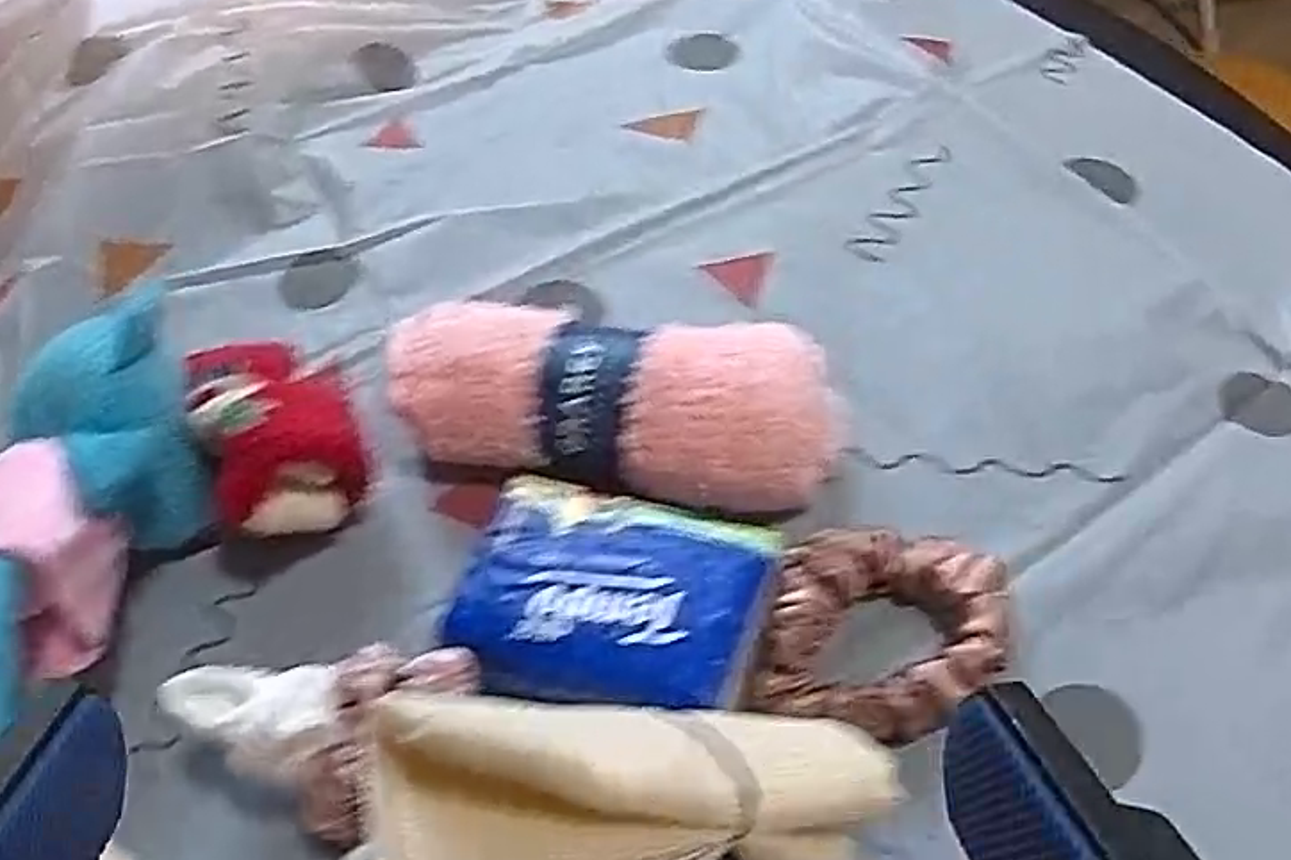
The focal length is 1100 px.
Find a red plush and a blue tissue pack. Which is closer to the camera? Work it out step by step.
Red plush: at (280, 459), depth: about 28.2 cm
Blue tissue pack: at (608, 609), depth: about 25.1 cm
Compare the depths: 25.1 < 28.2
Closer to the camera: blue tissue pack
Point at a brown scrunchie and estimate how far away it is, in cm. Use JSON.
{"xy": [894, 618], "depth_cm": 26.5}
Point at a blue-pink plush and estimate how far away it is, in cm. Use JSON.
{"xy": [59, 482], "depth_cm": 26.5}
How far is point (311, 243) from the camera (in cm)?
41.0
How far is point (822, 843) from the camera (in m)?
0.202
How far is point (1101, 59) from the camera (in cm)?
42.2
